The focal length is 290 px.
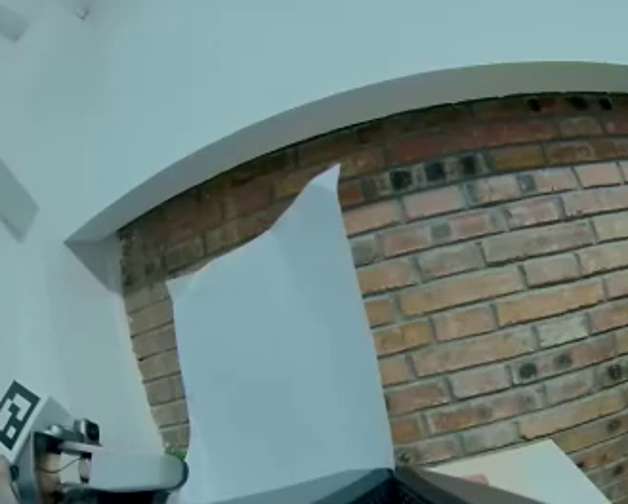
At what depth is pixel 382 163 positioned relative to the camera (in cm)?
57.1

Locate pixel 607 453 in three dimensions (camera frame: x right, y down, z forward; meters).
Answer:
(0.585, 0.384, 0.289)

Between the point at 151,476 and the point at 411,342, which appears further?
the point at 411,342

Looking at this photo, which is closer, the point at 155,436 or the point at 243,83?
the point at 243,83

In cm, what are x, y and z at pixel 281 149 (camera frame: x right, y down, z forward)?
(-7.3, -21.9, 64.9)

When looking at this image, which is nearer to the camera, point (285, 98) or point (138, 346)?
point (285, 98)

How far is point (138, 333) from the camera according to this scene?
70.6cm

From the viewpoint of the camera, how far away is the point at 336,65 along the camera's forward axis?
1.545 feet

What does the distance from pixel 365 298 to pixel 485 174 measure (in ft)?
1.109

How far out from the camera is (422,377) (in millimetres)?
465

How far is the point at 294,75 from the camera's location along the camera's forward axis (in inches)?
19.35

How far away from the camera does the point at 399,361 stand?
0.485 meters

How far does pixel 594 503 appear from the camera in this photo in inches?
6.23

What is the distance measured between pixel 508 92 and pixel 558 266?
35.1 centimetres

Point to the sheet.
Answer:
[264,361]

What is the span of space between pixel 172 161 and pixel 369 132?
0.374m

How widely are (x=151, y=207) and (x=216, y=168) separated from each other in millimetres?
190

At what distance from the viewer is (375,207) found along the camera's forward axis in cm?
55.9
